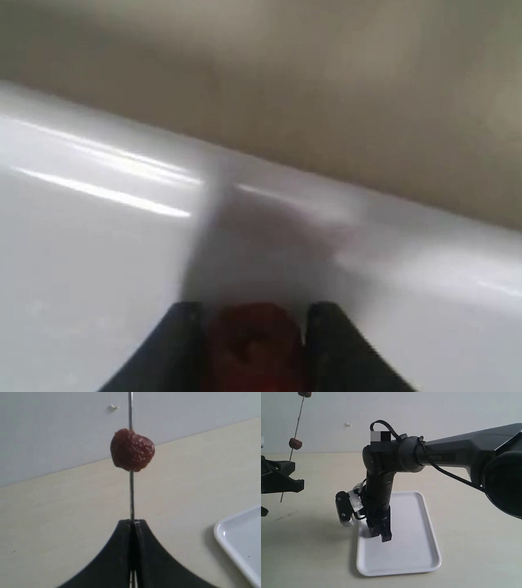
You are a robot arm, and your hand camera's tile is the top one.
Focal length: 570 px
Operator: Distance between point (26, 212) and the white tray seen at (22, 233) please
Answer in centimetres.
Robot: 0.5 centimetres
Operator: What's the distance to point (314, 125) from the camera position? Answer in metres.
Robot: 0.115 metres
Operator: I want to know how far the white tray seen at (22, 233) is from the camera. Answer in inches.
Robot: 4.6 inches
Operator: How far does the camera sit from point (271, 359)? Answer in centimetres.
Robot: 9.9 centimetres
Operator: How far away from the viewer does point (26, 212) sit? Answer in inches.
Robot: 4.5 inches
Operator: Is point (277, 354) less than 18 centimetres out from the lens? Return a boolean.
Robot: true
